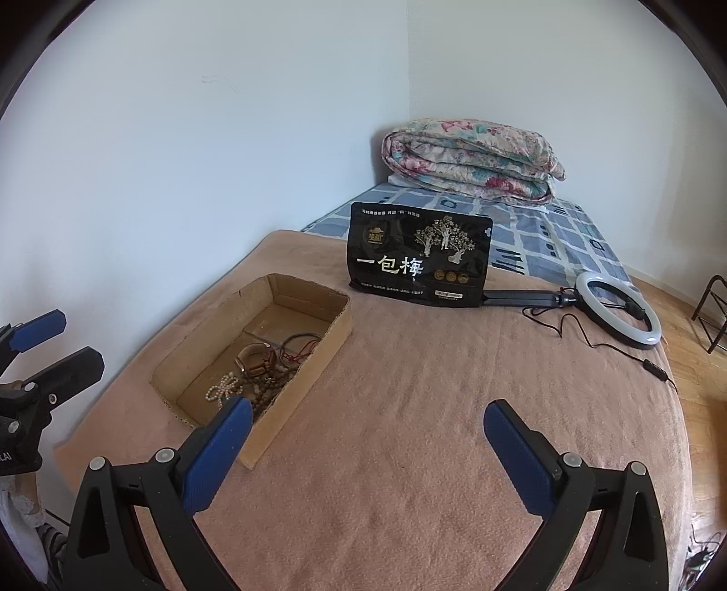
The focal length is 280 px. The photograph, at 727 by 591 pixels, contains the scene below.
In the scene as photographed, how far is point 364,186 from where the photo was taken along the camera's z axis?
104.8 cm

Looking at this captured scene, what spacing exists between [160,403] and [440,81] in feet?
5.62

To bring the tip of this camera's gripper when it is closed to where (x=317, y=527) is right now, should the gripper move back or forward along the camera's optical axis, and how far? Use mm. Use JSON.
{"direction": "forward", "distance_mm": 81}

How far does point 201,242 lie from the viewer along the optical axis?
0.49m

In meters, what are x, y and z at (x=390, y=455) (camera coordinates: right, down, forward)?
(0.026, 0.147, 0.269)

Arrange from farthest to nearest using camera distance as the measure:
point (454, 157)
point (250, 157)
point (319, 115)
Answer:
point (454, 157)
point (319, 115)
point (250, 157)

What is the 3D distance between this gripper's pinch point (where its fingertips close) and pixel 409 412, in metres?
0.20

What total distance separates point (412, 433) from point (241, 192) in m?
0.58

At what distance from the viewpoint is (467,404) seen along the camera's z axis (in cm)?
31.3

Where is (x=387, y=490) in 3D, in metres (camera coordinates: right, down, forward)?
(0.021, 0.174, 0.238)

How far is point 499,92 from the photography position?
38.36 inches

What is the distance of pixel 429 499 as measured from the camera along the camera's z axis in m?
0.23

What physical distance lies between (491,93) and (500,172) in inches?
24.16

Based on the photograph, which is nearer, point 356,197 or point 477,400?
point 477,400

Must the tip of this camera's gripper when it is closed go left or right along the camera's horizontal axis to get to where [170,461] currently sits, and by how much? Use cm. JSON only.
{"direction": "left", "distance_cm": 6.0}

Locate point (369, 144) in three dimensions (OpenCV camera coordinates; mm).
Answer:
(14, -695, 985)

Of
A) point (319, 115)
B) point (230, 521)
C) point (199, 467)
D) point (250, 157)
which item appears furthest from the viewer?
point (319, 115)

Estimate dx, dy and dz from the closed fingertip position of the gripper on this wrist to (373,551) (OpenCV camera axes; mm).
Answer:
(6, 180, 61)

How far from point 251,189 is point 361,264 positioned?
0.35 meters

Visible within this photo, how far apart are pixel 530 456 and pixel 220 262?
2.060 feet

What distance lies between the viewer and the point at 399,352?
1.254 feet

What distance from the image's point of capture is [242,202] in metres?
0.56

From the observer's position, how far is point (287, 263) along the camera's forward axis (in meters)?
0.58

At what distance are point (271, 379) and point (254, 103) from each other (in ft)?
1.96

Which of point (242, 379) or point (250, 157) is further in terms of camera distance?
point (250, 157)

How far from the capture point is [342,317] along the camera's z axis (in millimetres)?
360

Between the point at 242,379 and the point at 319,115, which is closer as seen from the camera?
the point at 242,379
